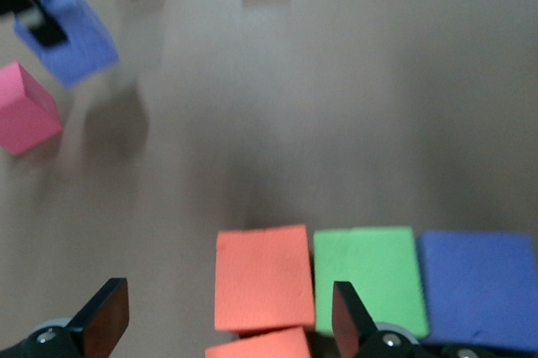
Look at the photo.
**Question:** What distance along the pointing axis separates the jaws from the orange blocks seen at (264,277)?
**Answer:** Ignoring sideways offset, the orange blocks seen at (264,277) are ahead of the fingertips along the gripper's pointing direction by 4.9 centimeters.

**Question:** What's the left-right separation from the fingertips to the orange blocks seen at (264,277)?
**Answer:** The side-to-side move that centers the gripper on the orange blocks seen at (264,277) is 1.7 centimeters right.

